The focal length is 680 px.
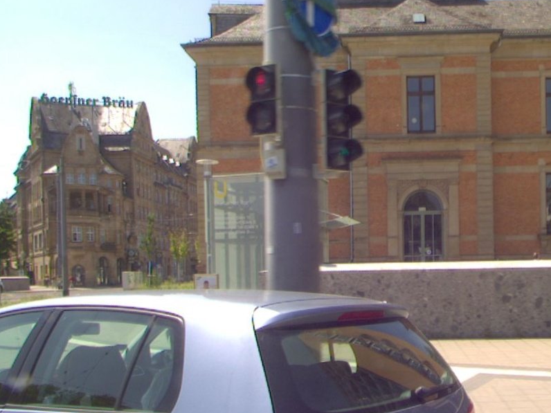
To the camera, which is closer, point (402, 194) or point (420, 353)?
point (420, 353)

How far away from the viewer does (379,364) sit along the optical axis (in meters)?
3.30

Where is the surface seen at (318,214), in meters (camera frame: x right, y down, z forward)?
(0.38, 0.06, 5.86)

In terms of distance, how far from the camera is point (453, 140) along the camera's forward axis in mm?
28796

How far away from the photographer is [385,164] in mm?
29205

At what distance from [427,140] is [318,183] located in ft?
78.8

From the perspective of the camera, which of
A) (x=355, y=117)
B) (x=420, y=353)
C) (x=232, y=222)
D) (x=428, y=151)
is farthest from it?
(x=428, y=151)

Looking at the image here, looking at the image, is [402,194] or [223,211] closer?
[223,211]

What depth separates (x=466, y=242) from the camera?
93.6 ft

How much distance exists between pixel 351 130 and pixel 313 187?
0.56 metres

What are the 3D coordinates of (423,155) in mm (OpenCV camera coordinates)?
(6439, -2110, 29119)

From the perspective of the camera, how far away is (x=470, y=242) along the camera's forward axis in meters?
28.5

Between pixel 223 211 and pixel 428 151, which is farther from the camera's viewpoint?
pixel 428 151

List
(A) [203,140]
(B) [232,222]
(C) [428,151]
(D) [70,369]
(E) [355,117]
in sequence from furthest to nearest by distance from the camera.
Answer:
(A) [203,140], (C) [428,151], (B) [232,222], (E) [355,117], (D) [70,369]

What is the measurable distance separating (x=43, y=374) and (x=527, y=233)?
1123 inches

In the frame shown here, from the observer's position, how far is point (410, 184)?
29097 mm

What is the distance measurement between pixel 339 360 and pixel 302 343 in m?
0.36

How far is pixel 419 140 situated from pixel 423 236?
12.9 feet

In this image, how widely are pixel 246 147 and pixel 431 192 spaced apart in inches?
330

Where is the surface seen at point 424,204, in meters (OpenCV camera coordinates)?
(7.79, -0.13, 34.91)

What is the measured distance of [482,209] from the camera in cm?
2850

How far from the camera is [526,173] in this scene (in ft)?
95.5

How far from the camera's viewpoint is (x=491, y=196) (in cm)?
2849
